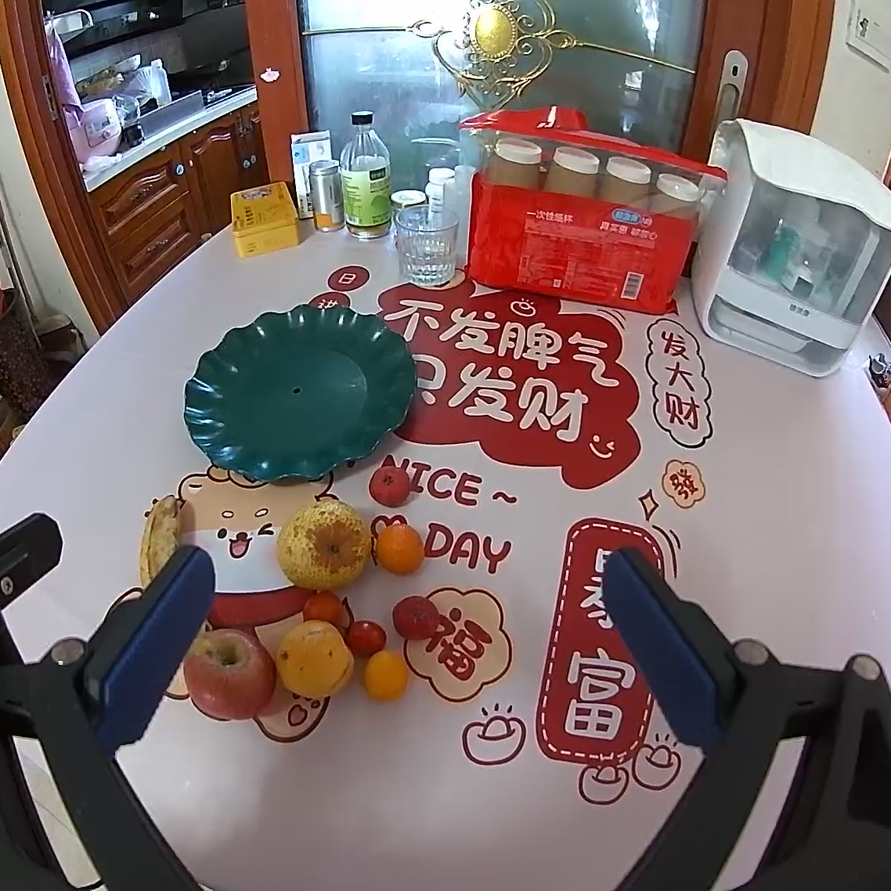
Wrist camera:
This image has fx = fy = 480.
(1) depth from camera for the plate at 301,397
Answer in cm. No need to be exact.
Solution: About 48 cm from the camera.
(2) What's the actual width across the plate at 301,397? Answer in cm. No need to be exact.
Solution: Around 24 cm across.
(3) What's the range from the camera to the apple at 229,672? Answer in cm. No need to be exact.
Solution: Looks like 26 cm.
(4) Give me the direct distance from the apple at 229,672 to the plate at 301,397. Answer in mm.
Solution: About 289 mm.
